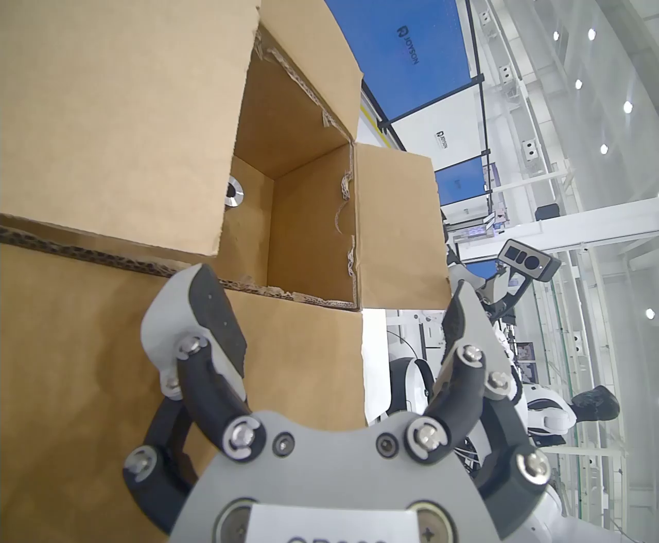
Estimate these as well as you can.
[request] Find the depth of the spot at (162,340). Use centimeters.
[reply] Roughly 7.8 centimeters from the viewpoint.
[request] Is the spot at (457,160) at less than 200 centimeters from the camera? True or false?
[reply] False.
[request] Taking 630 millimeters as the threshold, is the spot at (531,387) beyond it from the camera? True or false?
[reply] True.
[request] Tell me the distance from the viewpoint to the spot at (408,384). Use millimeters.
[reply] Roughly 1692 millimeters.
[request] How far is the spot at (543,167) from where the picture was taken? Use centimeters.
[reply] Depth: 515.2 centimeters.
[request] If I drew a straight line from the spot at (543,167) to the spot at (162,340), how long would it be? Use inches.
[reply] 284.6 inches or so.
